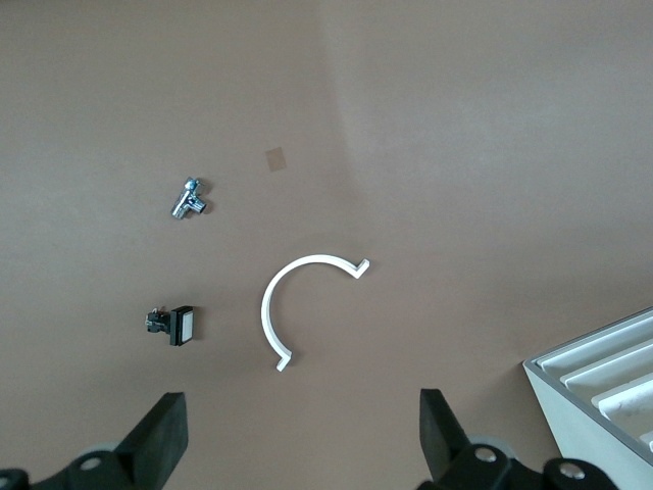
**Question:** how far forward must the claw go to be level with the white curved clip
[inches] Leave out the unit.
**Answer:** 15.0

**Question:** What lateral offset separates the white curved clip from the gripper's fingertips, in inches? Leave out the unit. Count right as positive.
**Answer:** +1.7

